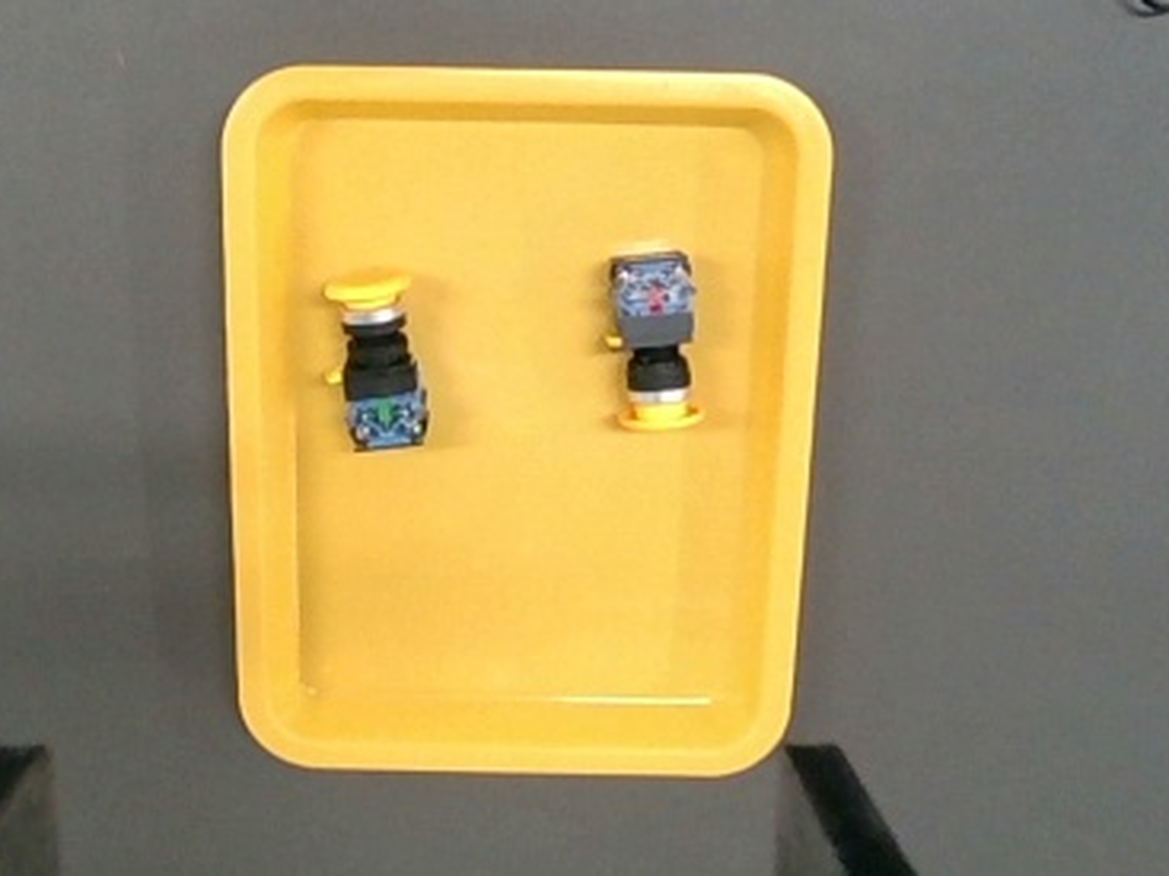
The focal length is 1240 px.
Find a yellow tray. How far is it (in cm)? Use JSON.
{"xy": [546, 587], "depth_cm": 60.6}
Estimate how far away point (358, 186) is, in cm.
56.6
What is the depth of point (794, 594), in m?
0.575
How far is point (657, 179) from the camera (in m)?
0.562
